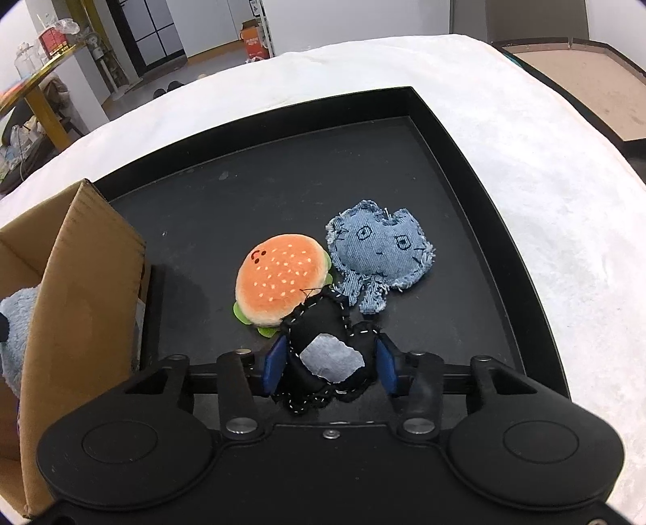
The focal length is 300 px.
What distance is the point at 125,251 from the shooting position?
0.528 feet

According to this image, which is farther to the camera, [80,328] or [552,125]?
[552,125]

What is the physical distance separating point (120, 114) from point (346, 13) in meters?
1.79

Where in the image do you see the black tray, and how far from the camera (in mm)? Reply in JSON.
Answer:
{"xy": [451, 161], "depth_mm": 198}

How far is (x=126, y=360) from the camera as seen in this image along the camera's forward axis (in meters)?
0.14

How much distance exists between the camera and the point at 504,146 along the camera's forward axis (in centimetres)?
22.9

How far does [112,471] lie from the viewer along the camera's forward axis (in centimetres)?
3.7

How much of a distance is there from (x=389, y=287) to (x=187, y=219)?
171 mm

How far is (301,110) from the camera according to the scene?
244 mm

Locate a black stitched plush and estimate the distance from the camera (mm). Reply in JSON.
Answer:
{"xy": [315, 319], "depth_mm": 135}

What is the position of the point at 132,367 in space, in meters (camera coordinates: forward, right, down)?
(0.150, -0.121, 0.062)

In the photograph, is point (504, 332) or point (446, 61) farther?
point (446, 61)

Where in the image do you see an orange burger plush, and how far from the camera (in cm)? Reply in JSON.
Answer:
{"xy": [281, 279], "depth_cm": 15.4}

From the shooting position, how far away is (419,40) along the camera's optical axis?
41.2 cm

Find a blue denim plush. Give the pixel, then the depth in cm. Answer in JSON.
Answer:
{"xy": [384, 255], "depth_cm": 16.6}

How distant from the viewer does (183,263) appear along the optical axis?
20.5cm

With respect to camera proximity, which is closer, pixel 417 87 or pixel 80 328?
pixel 80 328

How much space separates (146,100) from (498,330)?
2419mm

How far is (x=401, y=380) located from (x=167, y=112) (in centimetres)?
50.6

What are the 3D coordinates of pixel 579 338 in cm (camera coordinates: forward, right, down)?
(13.4, 15.4, 4.4)

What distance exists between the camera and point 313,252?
6.36 inches
